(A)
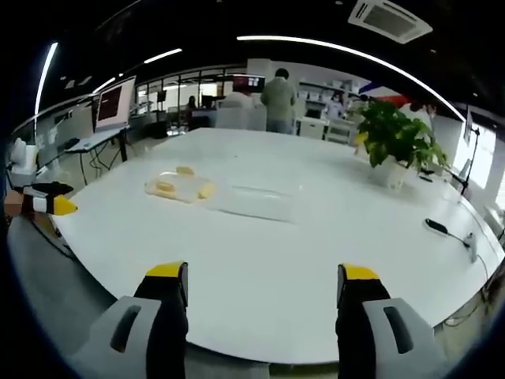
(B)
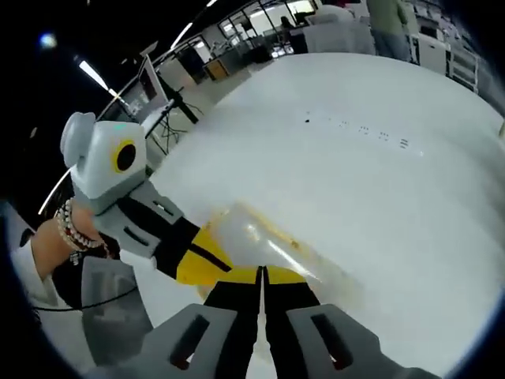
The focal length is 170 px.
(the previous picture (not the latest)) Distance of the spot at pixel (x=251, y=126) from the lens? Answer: 1.47 m
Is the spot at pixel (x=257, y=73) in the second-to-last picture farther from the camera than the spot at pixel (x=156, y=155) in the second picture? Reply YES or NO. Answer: YES
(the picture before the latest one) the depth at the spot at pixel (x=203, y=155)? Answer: 0.63 m
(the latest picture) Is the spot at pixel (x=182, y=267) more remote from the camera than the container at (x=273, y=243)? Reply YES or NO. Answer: NO
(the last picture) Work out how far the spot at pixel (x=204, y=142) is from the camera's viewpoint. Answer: 0.50 m
